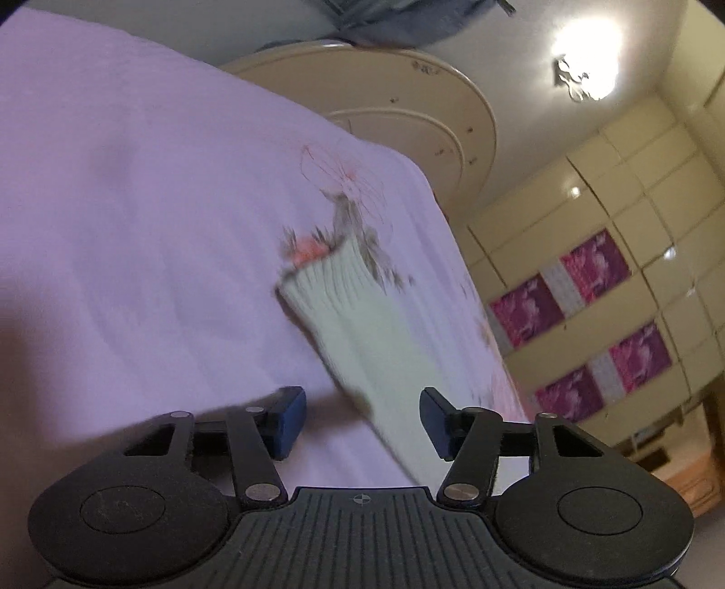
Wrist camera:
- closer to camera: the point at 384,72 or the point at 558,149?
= point at 384,72
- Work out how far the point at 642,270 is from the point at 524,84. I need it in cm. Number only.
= 166
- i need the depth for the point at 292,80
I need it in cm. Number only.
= 66
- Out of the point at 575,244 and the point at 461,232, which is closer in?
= point at 575,244
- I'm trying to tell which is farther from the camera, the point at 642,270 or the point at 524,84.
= point at 642,270
